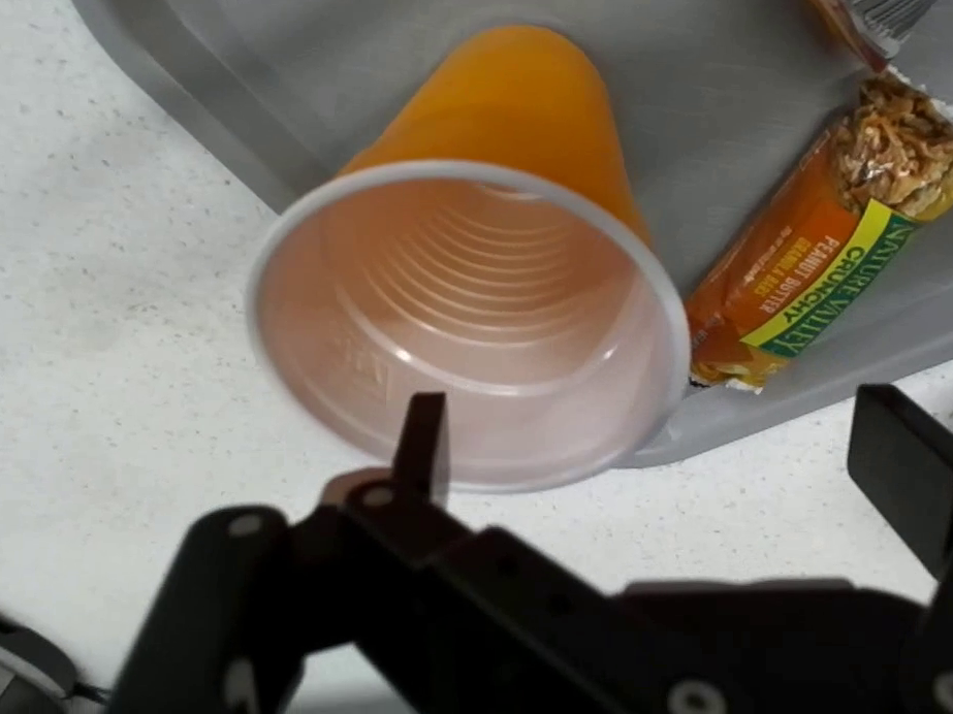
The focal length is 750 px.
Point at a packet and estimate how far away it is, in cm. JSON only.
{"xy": [889, 168], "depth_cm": 22.1}
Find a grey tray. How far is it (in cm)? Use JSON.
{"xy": [283, 60], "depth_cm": 24.5}
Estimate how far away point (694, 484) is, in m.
0.366
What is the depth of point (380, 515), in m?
0.107
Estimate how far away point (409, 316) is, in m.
0.201
